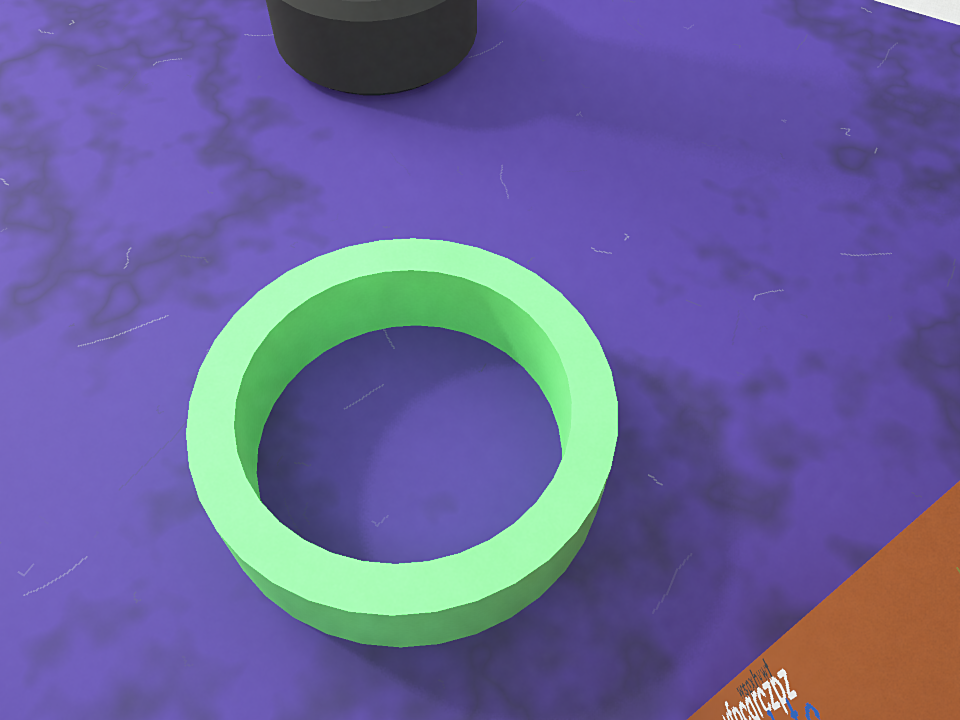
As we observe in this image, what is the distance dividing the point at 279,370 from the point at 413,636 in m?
0.08

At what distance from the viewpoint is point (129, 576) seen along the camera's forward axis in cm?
19.4

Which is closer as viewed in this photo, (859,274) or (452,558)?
(452,558)

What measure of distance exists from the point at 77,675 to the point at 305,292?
0.323 feet

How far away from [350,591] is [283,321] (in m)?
0.07

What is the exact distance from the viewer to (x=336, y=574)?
0.559 ft

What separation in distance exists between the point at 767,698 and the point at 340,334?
5.47 inches

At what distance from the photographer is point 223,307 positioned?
0.24 metres

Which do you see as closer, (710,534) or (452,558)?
(452,558)

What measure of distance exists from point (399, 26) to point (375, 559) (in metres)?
0.16

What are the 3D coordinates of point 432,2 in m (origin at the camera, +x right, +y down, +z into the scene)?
(-0.015, -0.109, 0.260)

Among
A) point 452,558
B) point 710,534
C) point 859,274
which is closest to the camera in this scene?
point 452,558

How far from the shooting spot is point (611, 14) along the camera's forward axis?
1.015ft

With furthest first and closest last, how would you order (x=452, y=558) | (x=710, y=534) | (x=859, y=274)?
(x=859, y=274), (x=710, y=534), (x=452, y=558)

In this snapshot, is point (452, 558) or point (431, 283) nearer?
point (452, 558)

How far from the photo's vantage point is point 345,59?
268 mm

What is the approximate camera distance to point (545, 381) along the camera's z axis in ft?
0.71

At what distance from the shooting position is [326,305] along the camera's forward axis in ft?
0.70

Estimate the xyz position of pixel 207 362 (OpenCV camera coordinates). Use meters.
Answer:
(-0.063, 0.001, 0.197)

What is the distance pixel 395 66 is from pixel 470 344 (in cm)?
10.1

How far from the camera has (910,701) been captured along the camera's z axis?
0.09 meters

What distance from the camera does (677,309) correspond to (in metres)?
0.24

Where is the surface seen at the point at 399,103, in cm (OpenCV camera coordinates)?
(-2.7, -8.5, 28.2)
